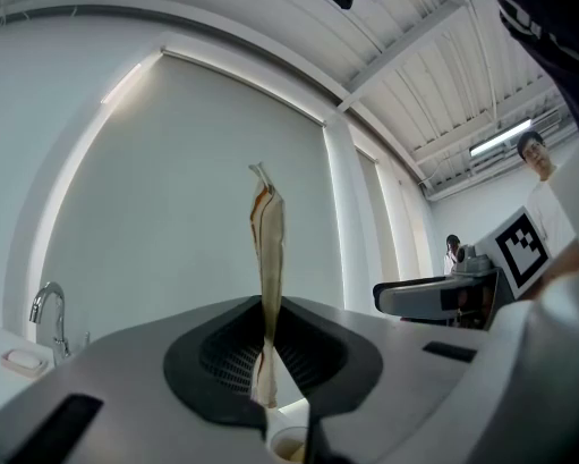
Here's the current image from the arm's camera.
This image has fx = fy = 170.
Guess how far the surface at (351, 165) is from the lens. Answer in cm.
Maybe 134.1 cm.
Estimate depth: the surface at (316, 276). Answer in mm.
It's about 1043 mm away.
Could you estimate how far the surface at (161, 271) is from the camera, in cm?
Approximately 55.4 cm.
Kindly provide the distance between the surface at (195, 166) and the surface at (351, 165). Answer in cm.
Approximately 118.9 cm.
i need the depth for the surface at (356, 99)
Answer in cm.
Depth: 141.3 cm.
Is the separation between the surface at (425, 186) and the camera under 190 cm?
no
